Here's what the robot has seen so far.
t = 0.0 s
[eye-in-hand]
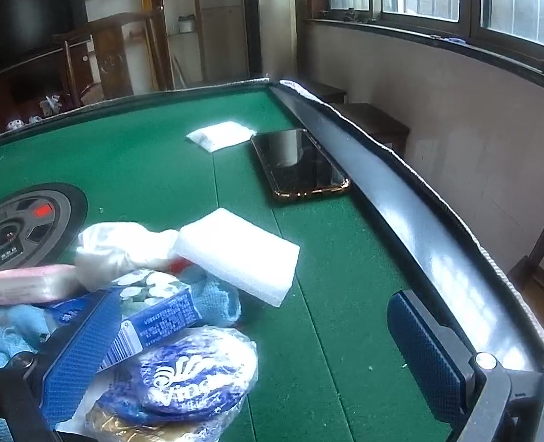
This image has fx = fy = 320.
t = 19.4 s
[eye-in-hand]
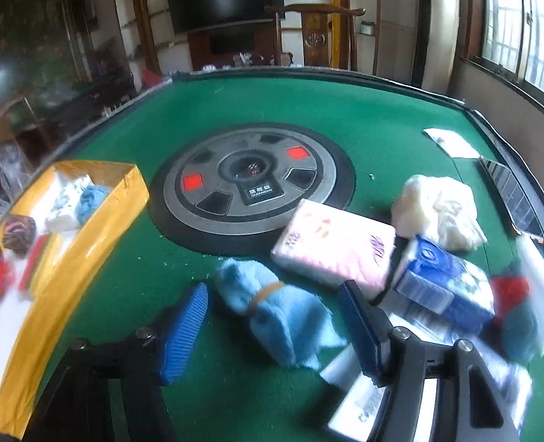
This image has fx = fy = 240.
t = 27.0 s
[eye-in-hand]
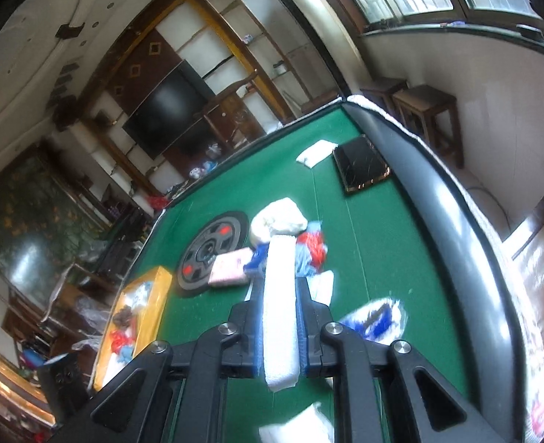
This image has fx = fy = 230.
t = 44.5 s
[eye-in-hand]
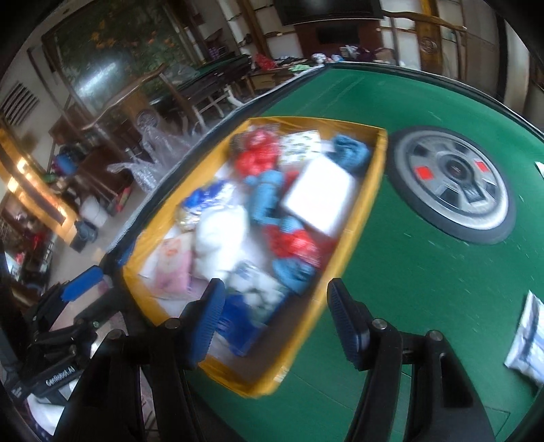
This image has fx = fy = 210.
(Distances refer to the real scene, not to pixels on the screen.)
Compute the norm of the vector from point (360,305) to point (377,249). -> Approximately 10.8 centimetres.
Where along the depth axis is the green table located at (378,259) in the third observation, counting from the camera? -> Approximately 23.3 centimetres.
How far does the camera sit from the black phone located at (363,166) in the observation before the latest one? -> Approximately 34.5 centimetres.
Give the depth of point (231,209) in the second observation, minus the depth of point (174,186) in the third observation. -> -281.0 centimetres.
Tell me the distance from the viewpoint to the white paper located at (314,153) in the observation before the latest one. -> Approximately 48.6 centimetres.
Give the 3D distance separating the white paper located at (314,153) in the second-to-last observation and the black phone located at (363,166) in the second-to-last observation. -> Approximately 16.3 centimetres.
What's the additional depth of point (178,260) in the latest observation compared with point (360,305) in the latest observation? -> Approximately 11.5 centimetres.
